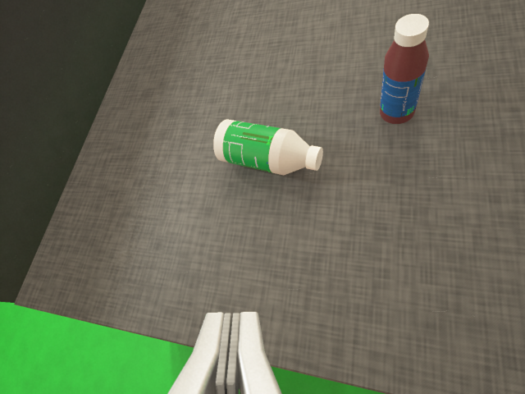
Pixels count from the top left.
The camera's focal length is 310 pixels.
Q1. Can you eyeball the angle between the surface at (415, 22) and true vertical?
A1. 90 deg

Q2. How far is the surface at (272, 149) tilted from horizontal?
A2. 27 deg

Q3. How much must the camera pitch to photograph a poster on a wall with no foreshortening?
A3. 62 deg

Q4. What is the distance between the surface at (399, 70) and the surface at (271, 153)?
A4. 6.7 inches

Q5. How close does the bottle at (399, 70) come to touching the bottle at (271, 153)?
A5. 3.9 inches

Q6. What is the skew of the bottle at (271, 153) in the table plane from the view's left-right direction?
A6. 22 deg

